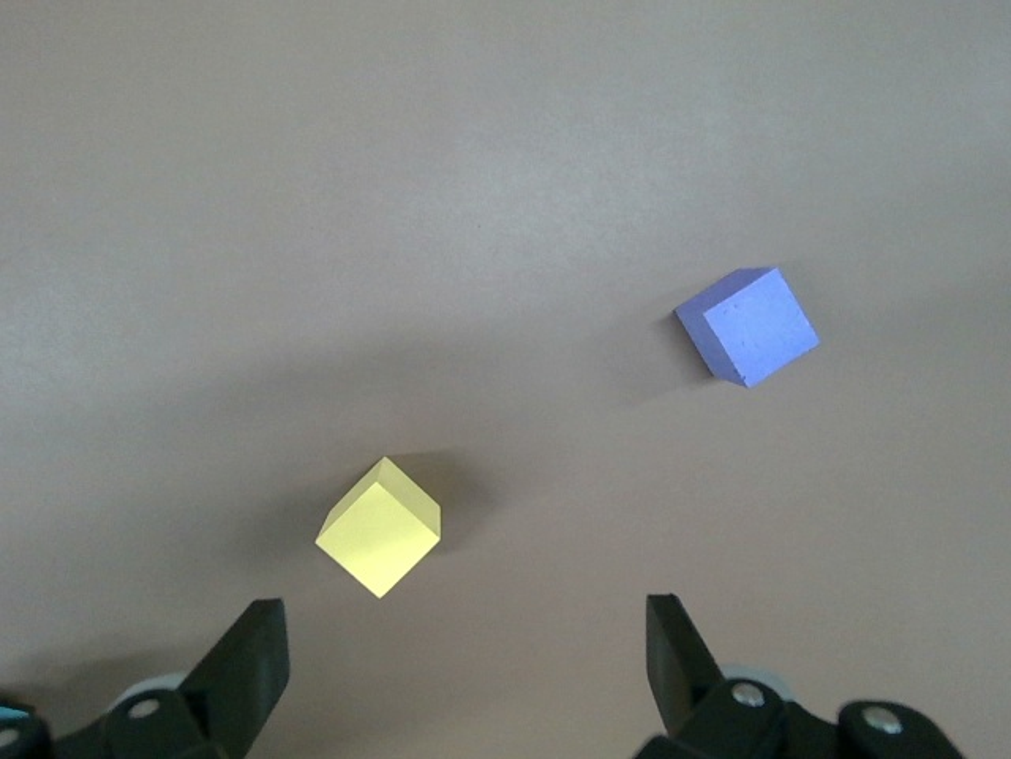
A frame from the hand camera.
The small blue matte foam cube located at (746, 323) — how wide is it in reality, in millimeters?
75
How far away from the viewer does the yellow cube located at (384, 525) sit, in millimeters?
409
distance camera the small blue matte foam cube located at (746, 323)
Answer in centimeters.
40.7
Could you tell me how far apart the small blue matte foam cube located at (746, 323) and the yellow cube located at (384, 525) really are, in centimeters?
27.7
